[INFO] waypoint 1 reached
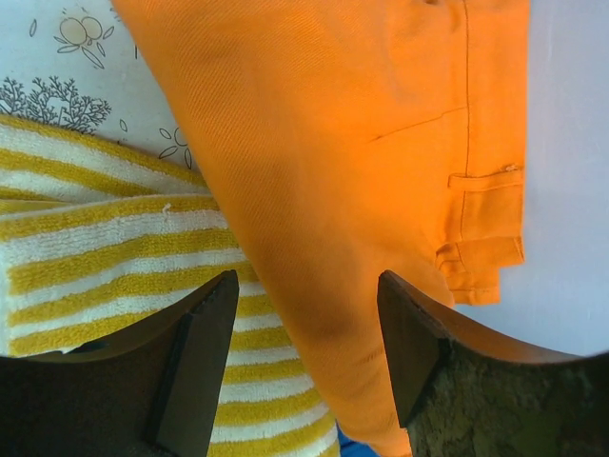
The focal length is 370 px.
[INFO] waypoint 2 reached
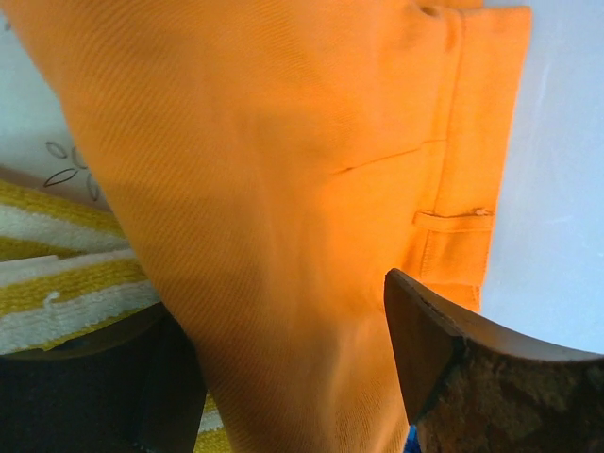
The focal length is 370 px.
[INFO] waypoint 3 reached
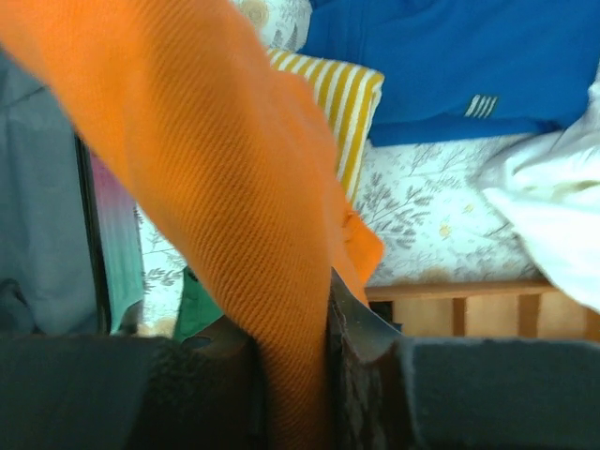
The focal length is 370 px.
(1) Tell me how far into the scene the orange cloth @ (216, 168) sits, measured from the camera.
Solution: 9.5cm
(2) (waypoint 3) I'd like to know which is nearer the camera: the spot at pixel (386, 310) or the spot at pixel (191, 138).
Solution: The spot at pixel (191, 138)
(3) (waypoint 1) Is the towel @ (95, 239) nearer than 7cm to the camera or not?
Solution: No
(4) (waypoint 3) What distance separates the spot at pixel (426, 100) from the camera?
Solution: 40.3cm
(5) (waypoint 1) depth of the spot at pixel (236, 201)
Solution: 15.2cm
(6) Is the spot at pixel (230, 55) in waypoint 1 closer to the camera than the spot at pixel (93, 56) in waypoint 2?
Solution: No
